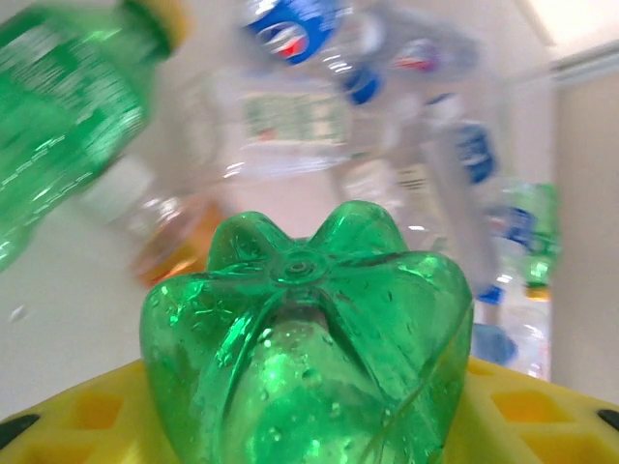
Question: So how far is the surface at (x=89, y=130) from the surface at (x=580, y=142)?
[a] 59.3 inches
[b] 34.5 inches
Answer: b

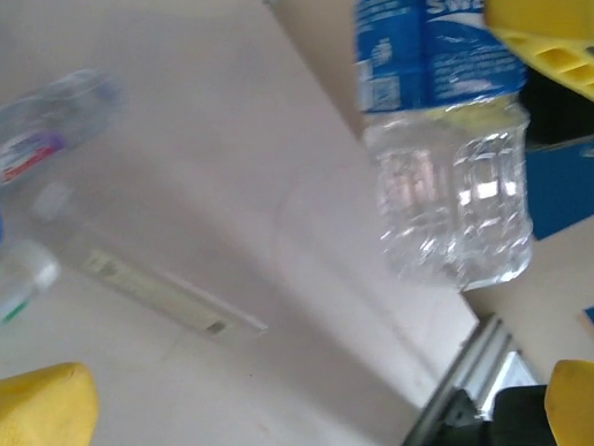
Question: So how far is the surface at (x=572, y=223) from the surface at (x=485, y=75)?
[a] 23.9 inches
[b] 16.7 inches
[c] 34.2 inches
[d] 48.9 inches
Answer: a

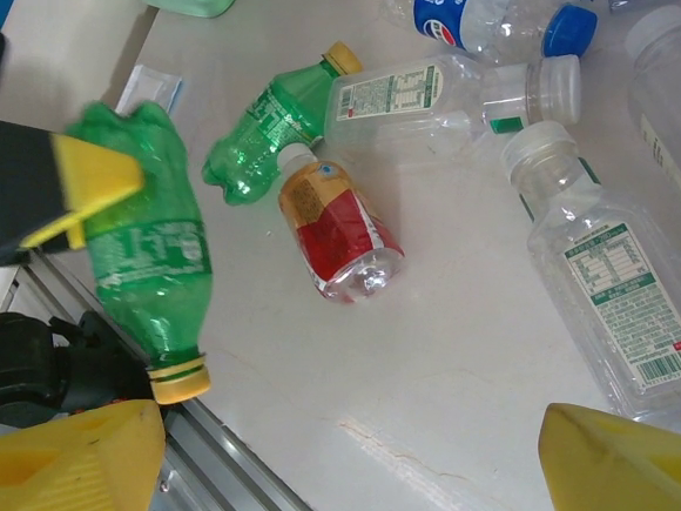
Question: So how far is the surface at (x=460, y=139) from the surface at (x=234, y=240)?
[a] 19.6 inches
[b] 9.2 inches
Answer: b

